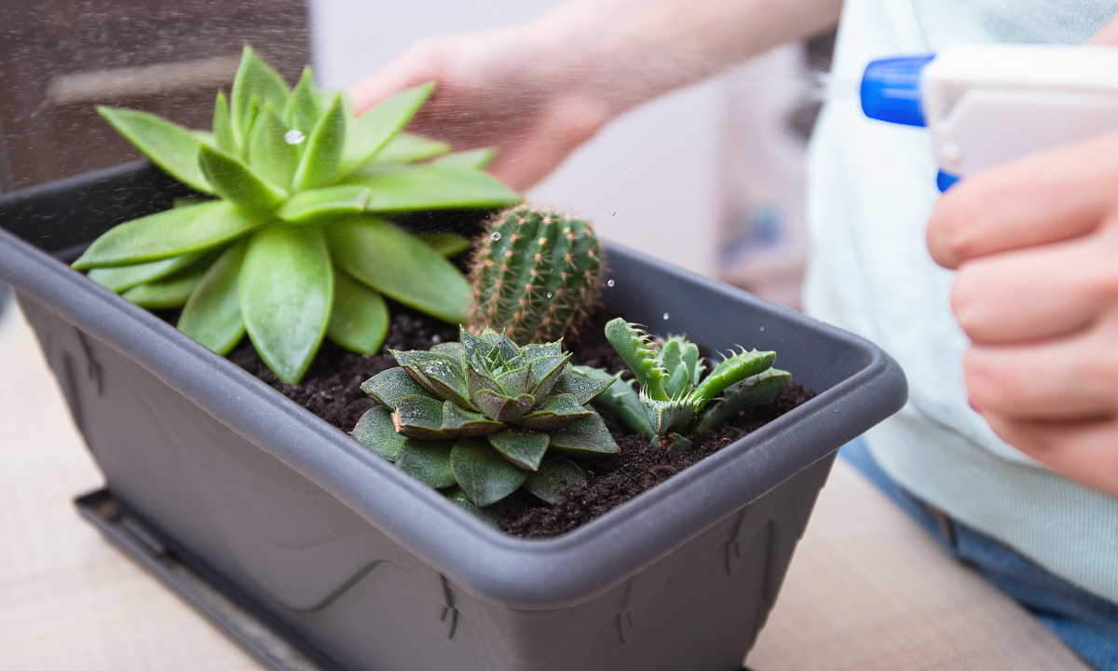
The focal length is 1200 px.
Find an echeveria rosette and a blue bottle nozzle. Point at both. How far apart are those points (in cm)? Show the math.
Echeveria rosette: pixel (295, 222), depth ≈ 40.0 cm
Blue bottle nozzle: pixel (894, 89), depth ≈ 32.7 cm
Offset in the image plane ≈ 18.3 cm
Depth offset = 40.0 − 32.7 = 7.3 cm
Total distance = √(offset in the image plane² + depth offset²) = √(18.3² + 7.3²) = 19.7 cm
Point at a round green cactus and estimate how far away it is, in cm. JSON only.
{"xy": [535, 275], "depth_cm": 39.1}
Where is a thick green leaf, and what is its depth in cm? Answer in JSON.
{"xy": [168, 234], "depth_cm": 40.1}
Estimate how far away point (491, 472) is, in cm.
32.4
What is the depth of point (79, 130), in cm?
44.7
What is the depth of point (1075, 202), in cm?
28.3
